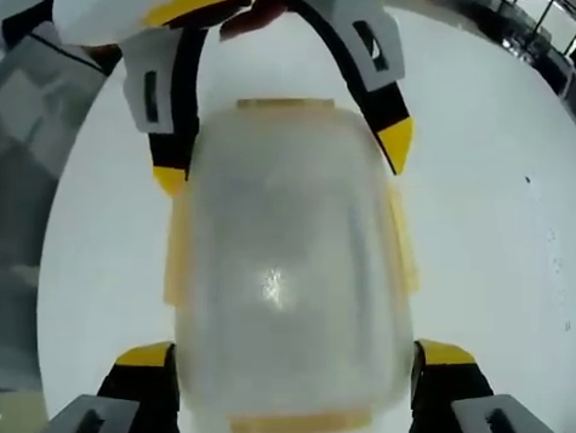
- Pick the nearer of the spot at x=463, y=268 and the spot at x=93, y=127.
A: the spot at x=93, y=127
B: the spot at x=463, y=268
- B: the spot at x=463, y=268
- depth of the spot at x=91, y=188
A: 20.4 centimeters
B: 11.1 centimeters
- A: 20.4 centimeters
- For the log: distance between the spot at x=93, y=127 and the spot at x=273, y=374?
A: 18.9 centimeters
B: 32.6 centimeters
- B: 32.6 centimeters
